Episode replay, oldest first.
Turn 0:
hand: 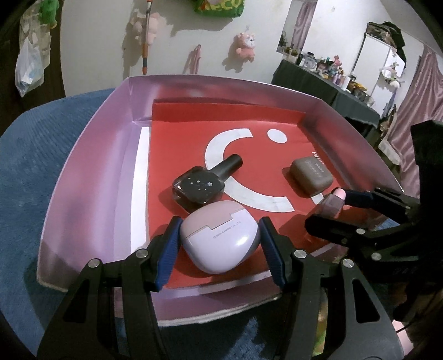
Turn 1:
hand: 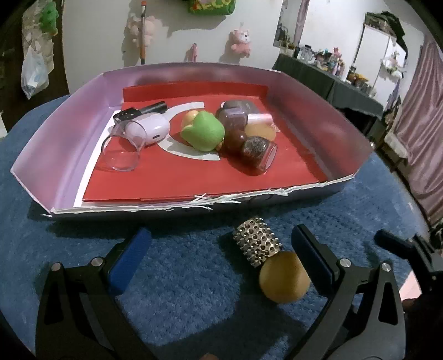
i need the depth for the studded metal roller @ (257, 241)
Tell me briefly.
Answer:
Close to 10.4cm.
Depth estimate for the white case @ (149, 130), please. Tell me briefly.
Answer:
It's 16.4cm away.
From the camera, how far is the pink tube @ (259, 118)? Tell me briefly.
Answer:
Approximately 20.3cm.
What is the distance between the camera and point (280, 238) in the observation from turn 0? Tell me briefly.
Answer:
Somewhere near 8.8cm.
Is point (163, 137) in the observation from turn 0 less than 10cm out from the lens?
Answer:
No
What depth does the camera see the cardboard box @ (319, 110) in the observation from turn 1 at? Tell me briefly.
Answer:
The camera is 19.3cm from the cardboard box @ (319, 110) in the observation from turn 1.
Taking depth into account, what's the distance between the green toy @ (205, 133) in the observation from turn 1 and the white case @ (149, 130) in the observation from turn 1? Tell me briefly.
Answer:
About 6.0cm, straight-line.
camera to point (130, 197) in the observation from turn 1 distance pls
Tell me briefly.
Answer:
I'd say 13.0cm.
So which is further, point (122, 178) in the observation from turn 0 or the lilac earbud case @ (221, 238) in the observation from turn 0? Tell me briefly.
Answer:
The more distant is point (122, 178) in the observation from turn 0.
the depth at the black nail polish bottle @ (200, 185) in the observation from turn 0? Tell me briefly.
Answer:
13.4cm.
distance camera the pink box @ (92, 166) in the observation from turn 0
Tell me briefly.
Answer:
Approximately 9.5cm.
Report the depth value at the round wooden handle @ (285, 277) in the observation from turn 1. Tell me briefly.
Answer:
The round wooden handle @ (285, 277) in the observation from turn 1 sits about 8.6cm away.
